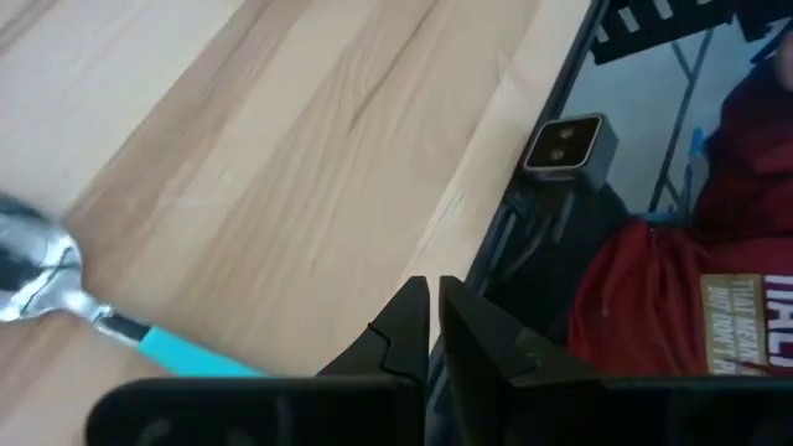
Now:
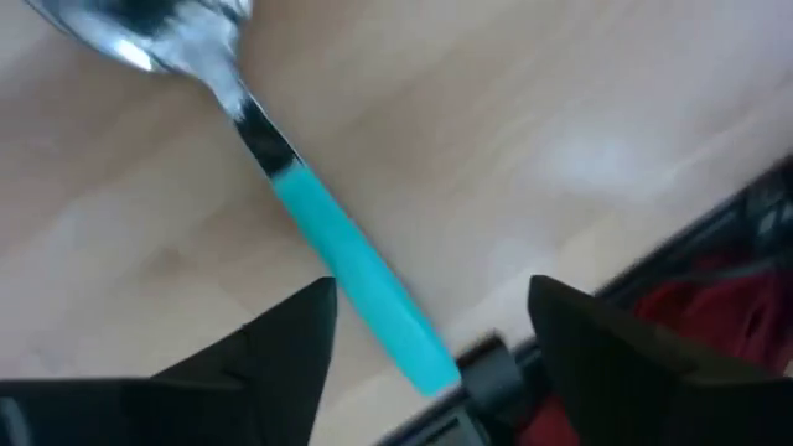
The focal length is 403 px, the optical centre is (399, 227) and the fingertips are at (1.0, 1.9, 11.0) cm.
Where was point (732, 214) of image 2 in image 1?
[514, 218]
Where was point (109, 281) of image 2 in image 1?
out of view
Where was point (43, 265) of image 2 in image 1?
out of view
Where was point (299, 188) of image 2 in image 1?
[157, 344]
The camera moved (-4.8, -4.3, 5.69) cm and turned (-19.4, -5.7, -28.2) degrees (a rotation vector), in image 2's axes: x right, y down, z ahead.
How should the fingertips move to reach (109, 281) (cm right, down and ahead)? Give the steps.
Same point in image 1: out of view, so can't triangulate
Depth by eye ≈ 10.6 cm
Right of the camera = (x − centre x) × depth ÷ focal length = (109 − 399) × 10.6 ÷ 403 = -7.6 cm
Down from the camera = (y − centre y) × depth ÷ focal length = (281 − 227) × 10.6 ÷ 403 = 1.4 cm
Offset = (right, down, depth) − fingertips = (-7.6, 1.4, 10.6) − (1.0, 1.9, 11.0) = (-8.6, -0.5, -0.4) cm
Would the fingertips close on that exact spot? no
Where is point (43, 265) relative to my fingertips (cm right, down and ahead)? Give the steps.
Same point in image 1: out of view, so can't triangulate
Depth by eye ≈ 9.8 cm
Right of the camera ≈ -8.8 cm
Down from the camera ≈ 1.0 cm
Offset = (right, down, depth) − fingertips = (-8.8, 1.0, 9.8) − (1.0, 1.9, 11.0) = (-9.8, -0.9, -1.2) cm
Would the fingertips close on that exact spot? no
